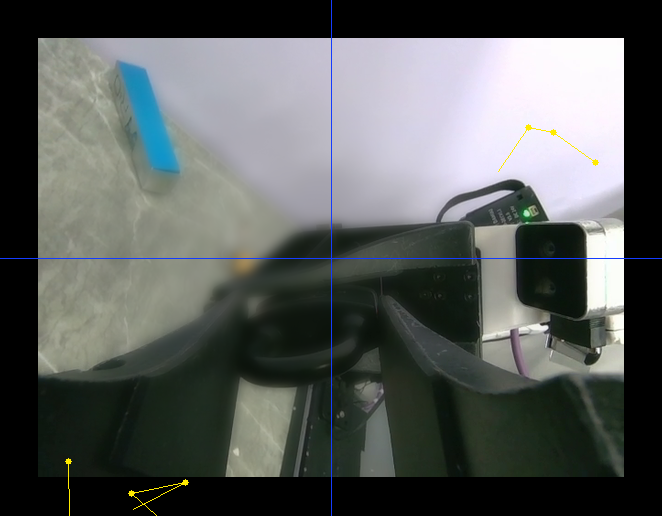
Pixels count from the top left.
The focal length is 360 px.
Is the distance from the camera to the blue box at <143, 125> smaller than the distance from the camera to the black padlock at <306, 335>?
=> no
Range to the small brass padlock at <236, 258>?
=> 570mm
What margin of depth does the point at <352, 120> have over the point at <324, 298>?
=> 470mm
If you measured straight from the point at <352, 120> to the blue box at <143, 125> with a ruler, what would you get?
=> 323mm
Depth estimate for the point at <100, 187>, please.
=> 452mm
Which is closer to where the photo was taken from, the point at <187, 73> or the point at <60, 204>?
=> the point at <60, 204>
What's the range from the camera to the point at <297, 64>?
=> 558mm
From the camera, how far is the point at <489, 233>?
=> 184mm
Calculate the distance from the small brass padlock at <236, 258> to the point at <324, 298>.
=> 454mm
